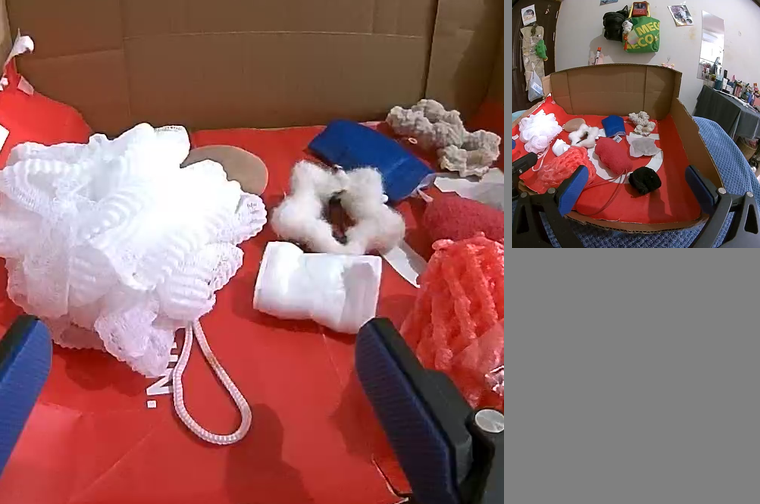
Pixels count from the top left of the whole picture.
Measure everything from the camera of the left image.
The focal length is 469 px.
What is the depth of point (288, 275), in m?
0.17
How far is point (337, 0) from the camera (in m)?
0.27
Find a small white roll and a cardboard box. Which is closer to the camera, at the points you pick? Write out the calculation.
Small white roll: pixel (315, 284), depth ≈ 16.8 cm
Cardboard box: pixel (266, 18), depth ≈ 27.0 cm
Depths: 16.8 < 27.0
Answer: small white roll
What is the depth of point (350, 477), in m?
0.12
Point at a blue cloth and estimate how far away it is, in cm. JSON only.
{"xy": [365, 155], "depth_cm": 26.1}
